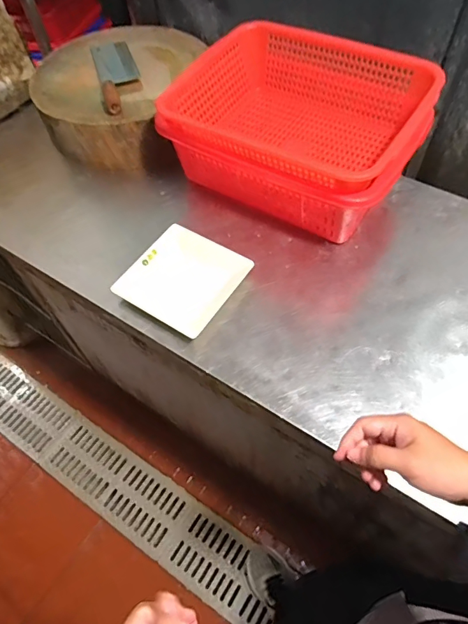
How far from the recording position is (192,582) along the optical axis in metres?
1.242

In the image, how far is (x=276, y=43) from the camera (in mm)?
898

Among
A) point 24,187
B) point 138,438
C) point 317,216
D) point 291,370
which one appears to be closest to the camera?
point 291,370

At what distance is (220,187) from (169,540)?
40.74 inches

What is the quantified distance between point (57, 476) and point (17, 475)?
140 mm

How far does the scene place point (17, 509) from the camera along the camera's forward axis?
1.371m

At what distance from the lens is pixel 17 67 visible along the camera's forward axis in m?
1.192

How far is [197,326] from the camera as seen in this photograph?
0.721m

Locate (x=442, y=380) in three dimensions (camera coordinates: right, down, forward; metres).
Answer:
(0.328, 0.108, 0.690)

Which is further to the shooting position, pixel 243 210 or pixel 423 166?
pixel 423 166

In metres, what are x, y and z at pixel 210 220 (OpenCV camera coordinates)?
(-0.049, -0.187, 0.893)

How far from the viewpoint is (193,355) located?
72.9 cm

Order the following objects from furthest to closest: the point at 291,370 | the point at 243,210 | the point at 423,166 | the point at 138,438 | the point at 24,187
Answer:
the point at 423,166, the point at 138,438, the point at 24,187, the point at 243,210, the point at 291,370

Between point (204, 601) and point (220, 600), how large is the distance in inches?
1.66

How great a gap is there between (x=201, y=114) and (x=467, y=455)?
77.8 cm

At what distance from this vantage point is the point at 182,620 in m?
0.376

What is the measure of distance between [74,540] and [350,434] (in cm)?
117.4

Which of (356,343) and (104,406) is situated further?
(104,406)

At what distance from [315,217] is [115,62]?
62.0 cm

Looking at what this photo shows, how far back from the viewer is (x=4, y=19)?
1109mm

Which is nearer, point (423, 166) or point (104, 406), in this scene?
point (104, 406)

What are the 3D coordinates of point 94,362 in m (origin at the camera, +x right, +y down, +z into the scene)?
(-0.430, 0.154, 1.348)

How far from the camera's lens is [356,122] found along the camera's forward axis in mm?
915
